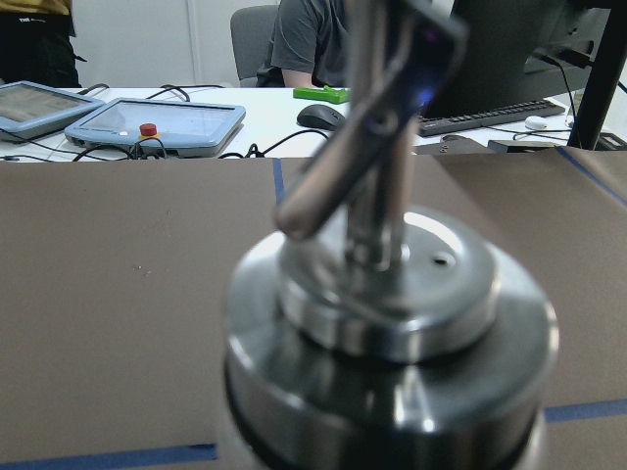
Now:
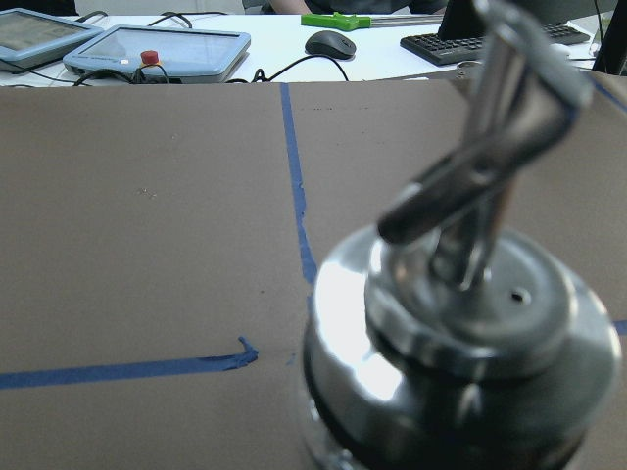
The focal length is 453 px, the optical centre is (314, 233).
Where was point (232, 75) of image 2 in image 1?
[227, 147]
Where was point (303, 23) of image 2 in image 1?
[295, 95]
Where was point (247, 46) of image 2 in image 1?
[242, 118]
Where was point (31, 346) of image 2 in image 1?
[19, 433]
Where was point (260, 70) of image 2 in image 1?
[254, 145]
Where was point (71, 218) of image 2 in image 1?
[65, 296]
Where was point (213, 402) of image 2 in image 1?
out of view
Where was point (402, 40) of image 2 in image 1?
hidden
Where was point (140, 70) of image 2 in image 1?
[138, 143]
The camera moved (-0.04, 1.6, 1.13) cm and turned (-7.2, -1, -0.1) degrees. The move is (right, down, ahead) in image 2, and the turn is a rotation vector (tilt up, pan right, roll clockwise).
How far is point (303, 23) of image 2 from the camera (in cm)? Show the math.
Same point in image 1: (295, 95)
Lens distortion: small
Corrected for the turn = (295, 95) rotated by (7.2, 1, 0.1) degrees = (303, 30)
Disparity in y = 30 - 23 = 7 px, too small to triangulate
Depth: about 109.0 cm
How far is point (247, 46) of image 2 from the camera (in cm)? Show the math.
Same point in image 1: (242, 118)
Lens distortion: small
Corrected for the turn = (242, 118) rotated by (7.2, 1, 0.1) degrees = (248, 55)
Disparity in y = 55 - 46 = 9 px, too small to triangulate
Depth: about 90.2 cm
